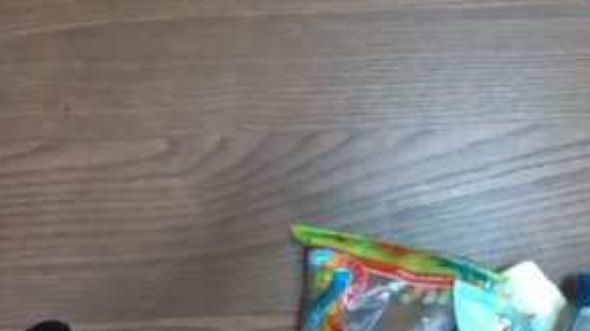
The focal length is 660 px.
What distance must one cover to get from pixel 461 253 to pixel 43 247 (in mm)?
286

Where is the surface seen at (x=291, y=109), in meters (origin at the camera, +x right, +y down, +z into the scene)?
(0.000, -0.041, 0.483)

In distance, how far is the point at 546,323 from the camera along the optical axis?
0.421m

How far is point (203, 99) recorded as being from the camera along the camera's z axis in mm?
489

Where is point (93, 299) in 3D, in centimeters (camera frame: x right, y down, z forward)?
(-13.1, 8.9, 47.7)

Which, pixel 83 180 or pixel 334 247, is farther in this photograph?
pixel 83 180

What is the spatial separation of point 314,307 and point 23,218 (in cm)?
21.1

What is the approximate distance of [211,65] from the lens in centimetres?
49.2

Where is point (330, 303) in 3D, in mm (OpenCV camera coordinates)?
(24, 86, 419)

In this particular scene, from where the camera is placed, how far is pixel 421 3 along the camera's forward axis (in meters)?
0.485

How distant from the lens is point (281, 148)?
1.574 feet

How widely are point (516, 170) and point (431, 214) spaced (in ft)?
0.232

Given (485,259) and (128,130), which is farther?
(128,130)

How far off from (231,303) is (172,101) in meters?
0.148

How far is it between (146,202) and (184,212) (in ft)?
0.089

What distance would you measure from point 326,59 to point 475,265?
0.185m

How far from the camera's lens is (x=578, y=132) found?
46.1 cm

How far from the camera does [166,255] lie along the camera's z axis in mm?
477

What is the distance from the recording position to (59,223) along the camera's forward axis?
0.486 meters

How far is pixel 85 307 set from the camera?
1.565ft
